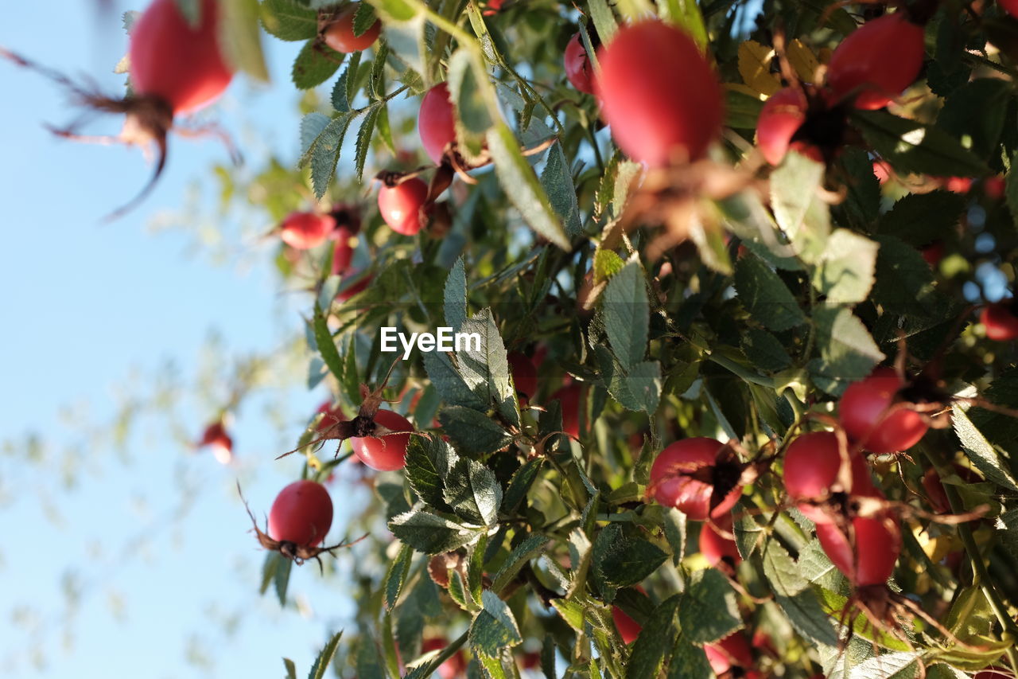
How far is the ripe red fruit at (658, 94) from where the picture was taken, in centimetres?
roughly 12.7cm
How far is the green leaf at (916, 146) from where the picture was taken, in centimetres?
roughly 16.6cm
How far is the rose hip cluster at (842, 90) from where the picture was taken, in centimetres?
roughly 16.4cm
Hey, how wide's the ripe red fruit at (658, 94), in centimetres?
roughly 1.5cm
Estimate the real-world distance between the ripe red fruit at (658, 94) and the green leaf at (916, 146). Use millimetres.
roughly 63mm
